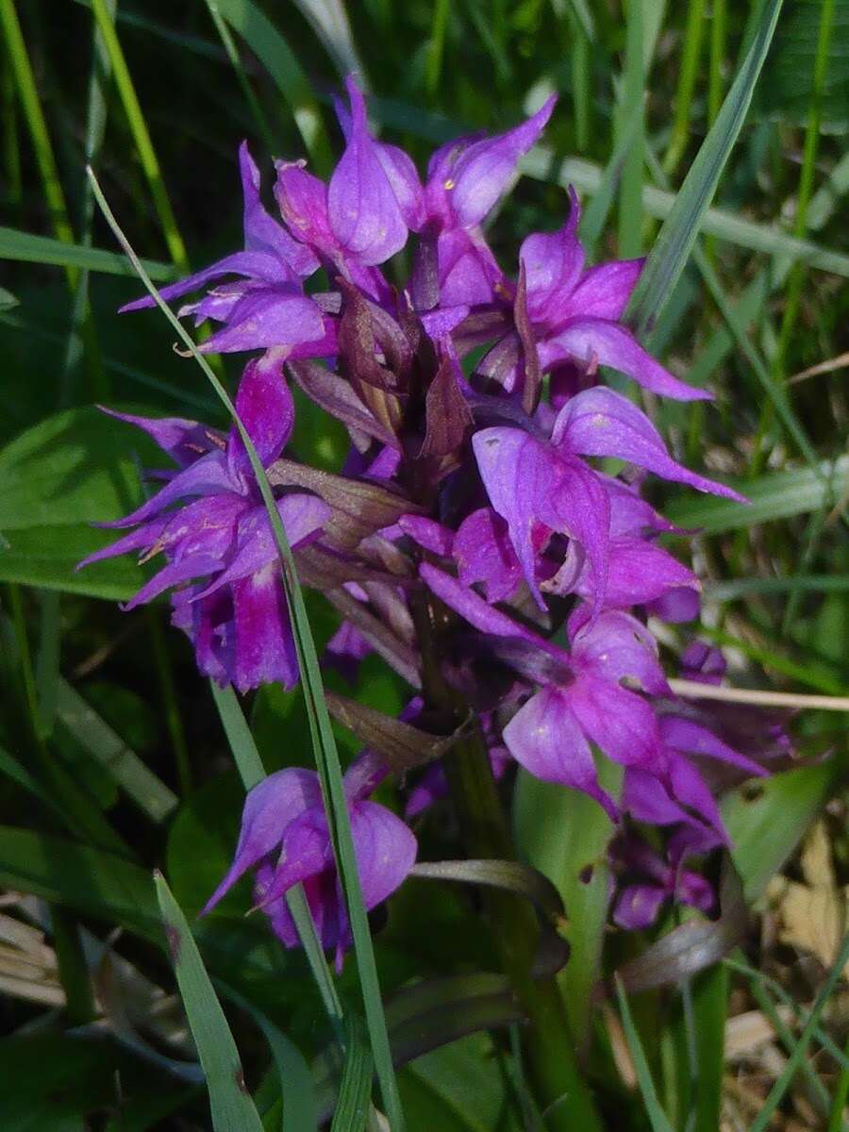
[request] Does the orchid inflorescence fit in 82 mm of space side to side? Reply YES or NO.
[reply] YES
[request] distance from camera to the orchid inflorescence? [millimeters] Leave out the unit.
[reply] 144
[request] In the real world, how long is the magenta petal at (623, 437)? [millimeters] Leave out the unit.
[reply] 15
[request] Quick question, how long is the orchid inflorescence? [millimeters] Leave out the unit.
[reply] 67
